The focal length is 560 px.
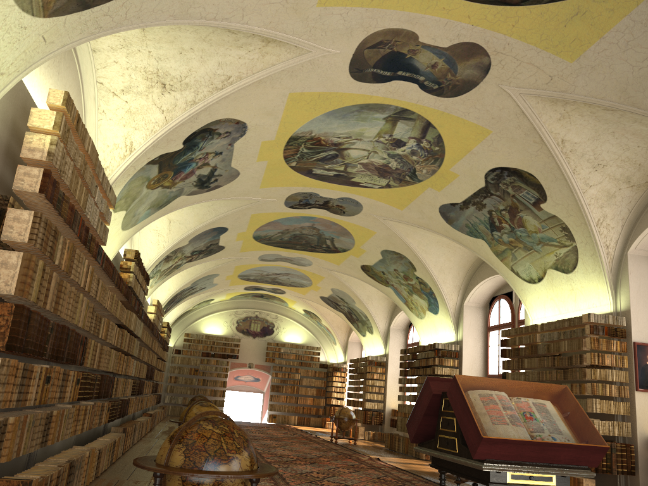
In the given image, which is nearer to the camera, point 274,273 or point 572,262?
point 572,262

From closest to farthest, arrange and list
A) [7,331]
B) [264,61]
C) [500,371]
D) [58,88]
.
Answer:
[7,331], [58,88], [264,61], [500,371]

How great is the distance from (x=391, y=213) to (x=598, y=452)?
40.4 feet

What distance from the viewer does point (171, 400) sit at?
1291 inches

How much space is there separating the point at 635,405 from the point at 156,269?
46.7 feet

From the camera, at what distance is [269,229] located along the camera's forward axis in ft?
66.3

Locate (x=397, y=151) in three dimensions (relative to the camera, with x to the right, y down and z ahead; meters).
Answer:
(1.75, -2.43, 13.31)

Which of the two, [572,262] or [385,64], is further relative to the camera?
[572,262]

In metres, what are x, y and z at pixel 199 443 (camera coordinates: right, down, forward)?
(-1.04, 1.59, 4.71)

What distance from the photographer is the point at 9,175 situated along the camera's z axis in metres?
6.74

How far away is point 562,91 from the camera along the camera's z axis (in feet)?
31.8

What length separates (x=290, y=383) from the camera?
3451 centimetres

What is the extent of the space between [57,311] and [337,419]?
16.7 m

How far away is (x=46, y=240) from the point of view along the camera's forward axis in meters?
6.37

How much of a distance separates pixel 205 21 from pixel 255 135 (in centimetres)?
453

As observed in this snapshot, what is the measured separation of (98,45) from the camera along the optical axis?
28.5 ft

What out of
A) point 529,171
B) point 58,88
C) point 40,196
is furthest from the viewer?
point 529,171

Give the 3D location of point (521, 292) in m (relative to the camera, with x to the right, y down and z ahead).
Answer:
(5.42, 1.05, 15.37)

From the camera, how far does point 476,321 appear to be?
19593 mm

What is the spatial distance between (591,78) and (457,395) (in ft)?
21.2

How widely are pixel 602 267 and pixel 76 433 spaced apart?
36.1 feet

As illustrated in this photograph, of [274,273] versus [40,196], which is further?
[274,273]

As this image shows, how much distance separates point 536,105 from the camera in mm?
10318
